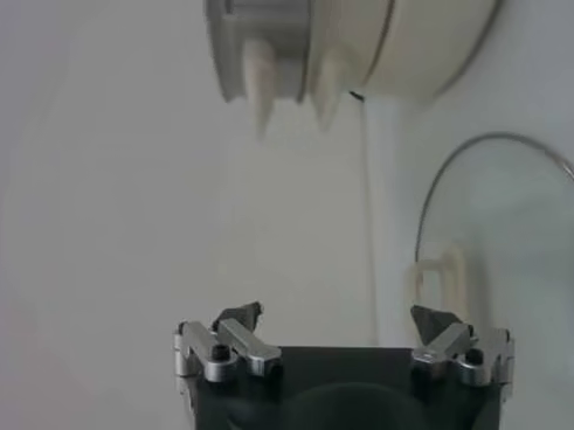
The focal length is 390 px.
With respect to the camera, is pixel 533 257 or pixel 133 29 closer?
pixel 533 257

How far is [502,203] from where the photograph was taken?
288mm

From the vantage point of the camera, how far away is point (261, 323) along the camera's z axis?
0.631m

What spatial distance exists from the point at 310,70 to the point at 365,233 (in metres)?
0.374

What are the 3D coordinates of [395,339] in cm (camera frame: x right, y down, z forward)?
(16.1, 18.3, 55.3)

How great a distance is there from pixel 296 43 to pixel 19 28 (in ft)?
1.938

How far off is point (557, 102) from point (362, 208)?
42.4 centimetres

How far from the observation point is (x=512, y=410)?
11.29 inches

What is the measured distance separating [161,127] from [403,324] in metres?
0.489

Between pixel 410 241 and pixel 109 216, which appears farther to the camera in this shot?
pixel 109 216

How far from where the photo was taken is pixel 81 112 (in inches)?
25.76

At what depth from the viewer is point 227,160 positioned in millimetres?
652

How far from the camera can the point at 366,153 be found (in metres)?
0.636

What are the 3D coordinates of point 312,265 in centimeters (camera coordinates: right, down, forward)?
(4.4, 8.4, 63.9)

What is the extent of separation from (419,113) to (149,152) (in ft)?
1.432

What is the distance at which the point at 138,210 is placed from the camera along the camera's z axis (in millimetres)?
644

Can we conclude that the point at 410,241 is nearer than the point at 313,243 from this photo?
Yes

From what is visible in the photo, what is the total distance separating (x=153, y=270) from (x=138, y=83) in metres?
0.308

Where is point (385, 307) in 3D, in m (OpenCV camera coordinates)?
(0.155, 0.146, 0.593)

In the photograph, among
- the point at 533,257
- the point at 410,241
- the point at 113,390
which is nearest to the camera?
the point at 533,257

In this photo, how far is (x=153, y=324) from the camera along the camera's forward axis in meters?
0.631

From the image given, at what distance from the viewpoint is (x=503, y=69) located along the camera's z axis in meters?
0.279

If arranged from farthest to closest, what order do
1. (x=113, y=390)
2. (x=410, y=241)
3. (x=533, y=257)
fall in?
(x=113, y=390)
(x=410, y=241)
(x=533, y=257)
